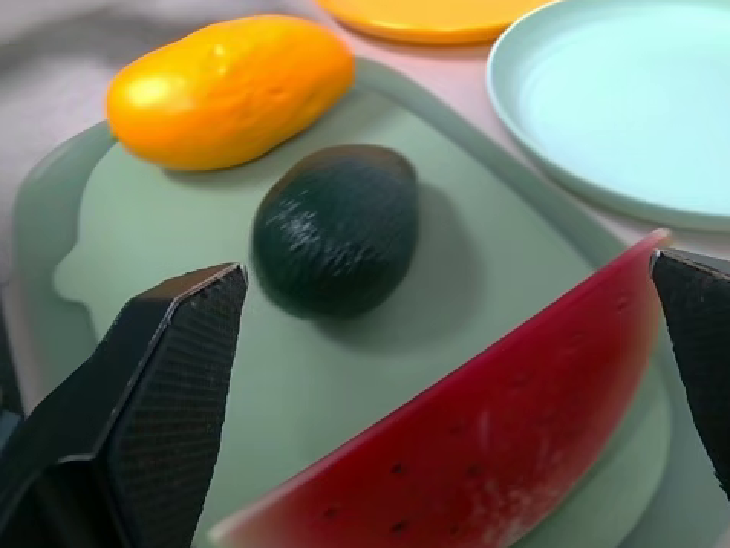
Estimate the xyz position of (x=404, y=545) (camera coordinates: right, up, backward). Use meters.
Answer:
(0.008, -0.055, -0.124)

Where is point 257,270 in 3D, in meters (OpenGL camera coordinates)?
(-0.036, 0.001, -0.207)

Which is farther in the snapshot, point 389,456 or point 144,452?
point 389,456

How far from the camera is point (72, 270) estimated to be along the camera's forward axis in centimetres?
25.0

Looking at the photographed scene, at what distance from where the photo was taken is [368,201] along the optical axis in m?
0.198

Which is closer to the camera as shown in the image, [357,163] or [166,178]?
[357,163]

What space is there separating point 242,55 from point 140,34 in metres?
0.170

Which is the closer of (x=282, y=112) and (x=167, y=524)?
(x=167, y=524)

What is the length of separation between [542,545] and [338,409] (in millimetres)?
71

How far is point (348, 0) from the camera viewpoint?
38.4 centimetres

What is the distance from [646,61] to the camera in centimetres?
29.7

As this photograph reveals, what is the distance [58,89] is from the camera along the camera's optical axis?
0.351m

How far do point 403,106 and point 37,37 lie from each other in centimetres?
26.5

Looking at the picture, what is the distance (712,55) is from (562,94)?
3.32 inches

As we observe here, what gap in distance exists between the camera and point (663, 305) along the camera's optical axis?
0.315ft

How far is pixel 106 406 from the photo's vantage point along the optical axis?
0.063m

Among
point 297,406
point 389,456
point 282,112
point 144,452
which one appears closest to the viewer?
point 144,452

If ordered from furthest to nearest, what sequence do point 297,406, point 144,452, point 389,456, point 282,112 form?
point 282,112, point 297,406, point 389,456, point 144,452

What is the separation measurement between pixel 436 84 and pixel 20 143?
22.0 centimetres

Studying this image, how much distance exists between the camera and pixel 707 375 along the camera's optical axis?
82 mm

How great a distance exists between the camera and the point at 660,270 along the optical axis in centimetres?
9.7

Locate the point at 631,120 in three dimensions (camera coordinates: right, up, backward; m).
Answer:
(0.124, 0.071, -0.271)

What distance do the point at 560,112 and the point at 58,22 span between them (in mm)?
342
